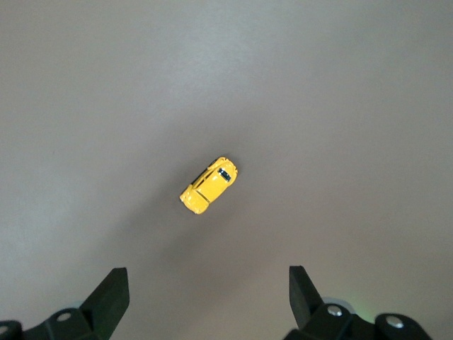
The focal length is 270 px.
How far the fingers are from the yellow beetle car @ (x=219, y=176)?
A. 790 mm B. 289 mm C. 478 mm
B. 289 mm
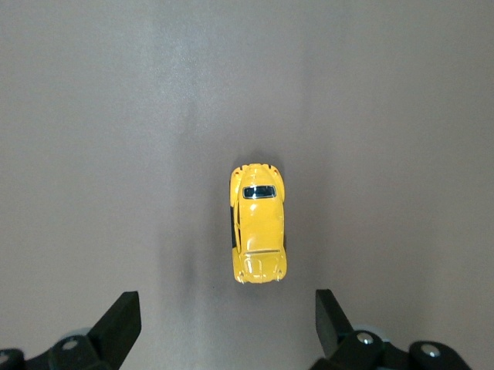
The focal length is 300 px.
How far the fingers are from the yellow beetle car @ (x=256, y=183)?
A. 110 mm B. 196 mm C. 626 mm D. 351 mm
A. 110 mm
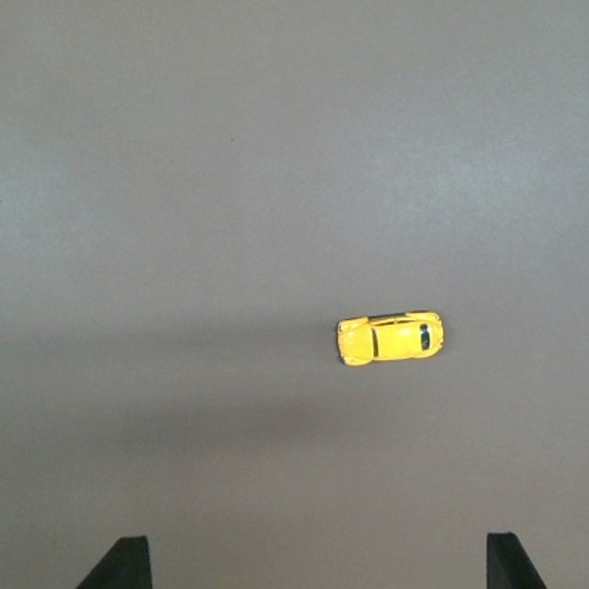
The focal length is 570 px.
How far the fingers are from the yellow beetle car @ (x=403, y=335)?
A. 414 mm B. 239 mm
A. 414 mm
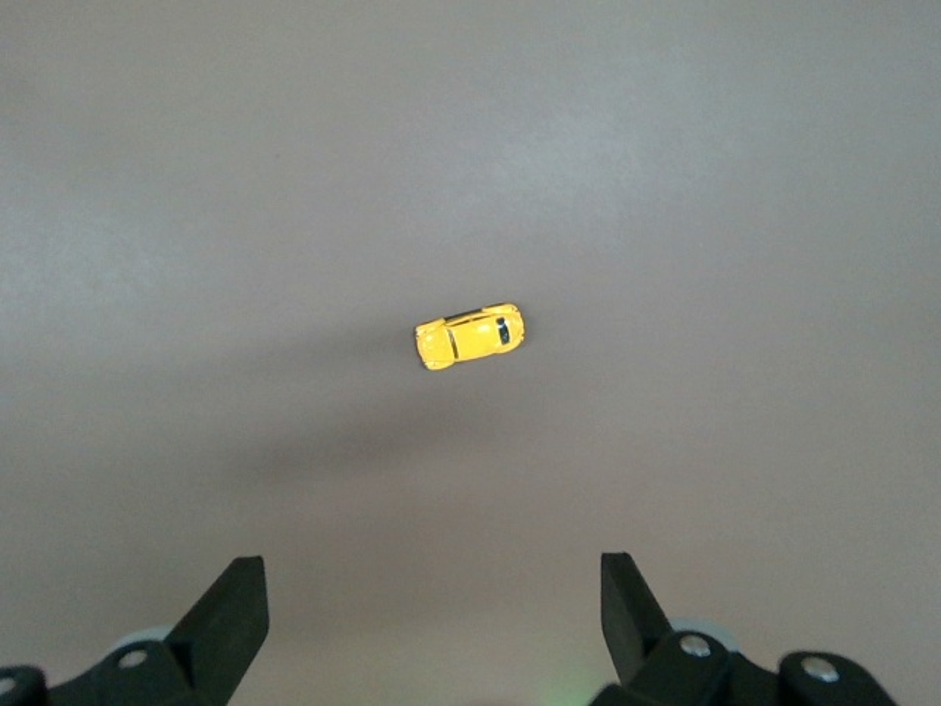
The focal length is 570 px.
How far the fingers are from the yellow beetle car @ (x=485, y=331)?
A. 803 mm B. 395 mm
B. 395 mm
